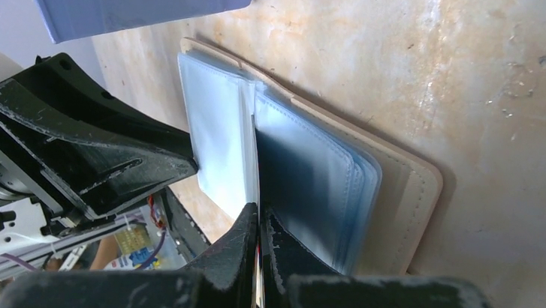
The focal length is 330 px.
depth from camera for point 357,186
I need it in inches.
Point 357,186 sits about 4.0 in away.
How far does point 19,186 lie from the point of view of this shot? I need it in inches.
I'd say 8.9 in.
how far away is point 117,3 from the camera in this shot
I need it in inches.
Depth: 3.8 in.
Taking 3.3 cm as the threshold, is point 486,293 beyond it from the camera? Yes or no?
Yes
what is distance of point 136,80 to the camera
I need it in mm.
It's 382 mm away.
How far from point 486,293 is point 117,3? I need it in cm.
roughly 13.0 cm
